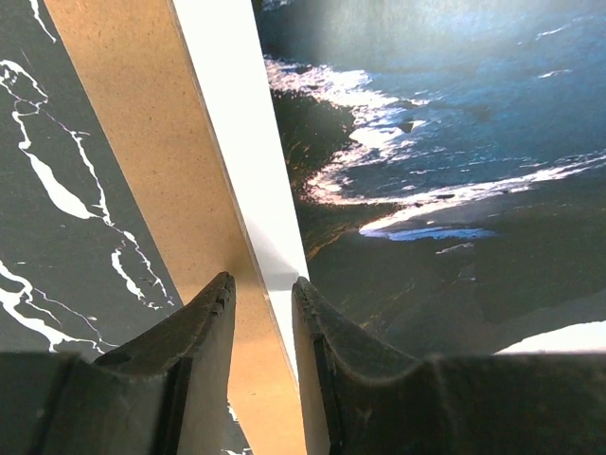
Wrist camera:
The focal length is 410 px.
Relative to the end effector, the plain brown backing board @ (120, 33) falls on the left.
In camera coordinates, the plain brown backing board has a depth of 9.7 cm.
